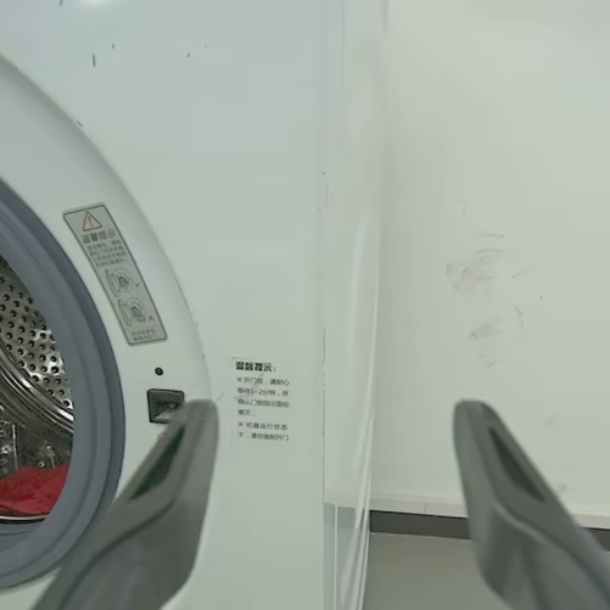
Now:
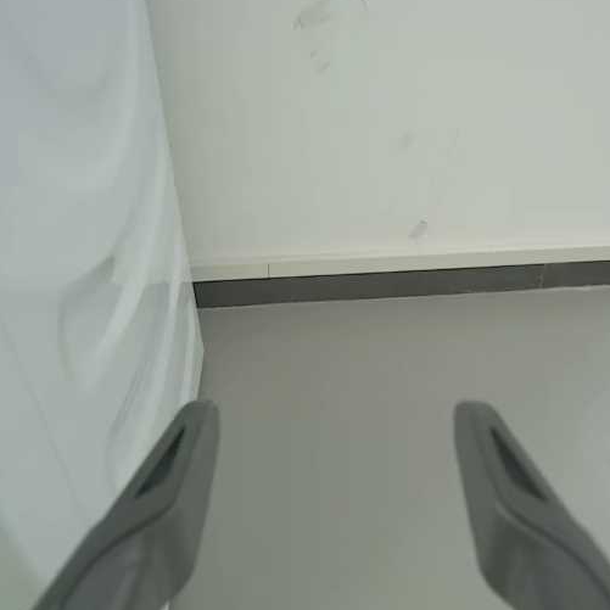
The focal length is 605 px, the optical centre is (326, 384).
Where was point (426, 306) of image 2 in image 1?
hidden
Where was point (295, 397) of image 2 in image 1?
out of view
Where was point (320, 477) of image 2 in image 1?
out of view
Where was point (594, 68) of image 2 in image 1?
out of view
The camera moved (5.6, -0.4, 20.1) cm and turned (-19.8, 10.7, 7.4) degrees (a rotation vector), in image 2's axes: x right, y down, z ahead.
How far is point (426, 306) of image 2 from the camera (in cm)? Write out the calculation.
In image 1: hidden, so can't triangulate
Depth ≈ 88.1 cm
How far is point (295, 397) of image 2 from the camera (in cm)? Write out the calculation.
In image 1: out of view, so can't triangulate
Depth ≈ 73.9 cm
